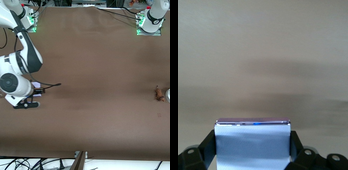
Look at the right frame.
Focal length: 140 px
- Say whether the phone located at (252, 145) is located less than 6 centimetres from the camera that shot this. Return a boolean.
- false
- quick check: the surface at (277, 159) or the surface at (216, 82) closer to cam?
- the surface at (277, 159)
- I'm wondering how far the surface at (313, 75) is from the phone located at (252, 145). No need to be exact. Don't use digits.
- twenty-three centimetres
- Find the depth of the surface at (283, 150). No need to be exact. Don't use digits.
- thirteen centimetres
- Find the distance between the surface at (277, 30) and the camera. No need to be exact. Don't use digits.
- twenty-eight centimetres
